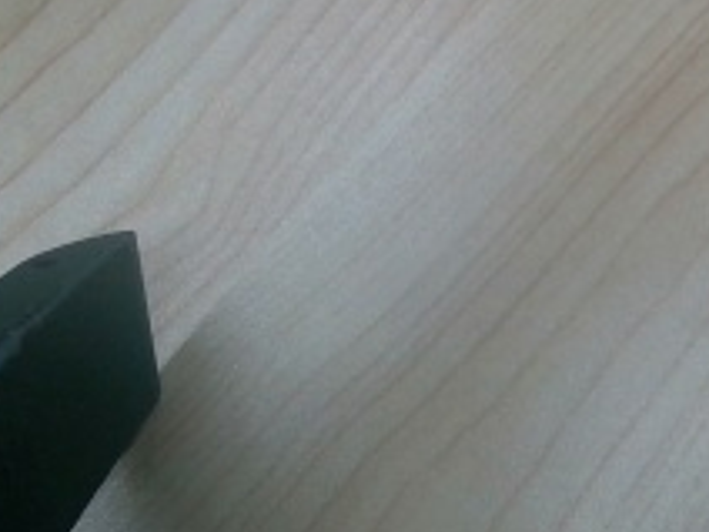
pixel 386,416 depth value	5.1 inches
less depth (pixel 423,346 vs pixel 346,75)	pixel 423,346
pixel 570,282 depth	5.3 inches
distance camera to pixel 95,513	5.1 inches
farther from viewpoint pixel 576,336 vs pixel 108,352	pixel 576,336
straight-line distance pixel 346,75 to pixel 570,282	2.5 inches
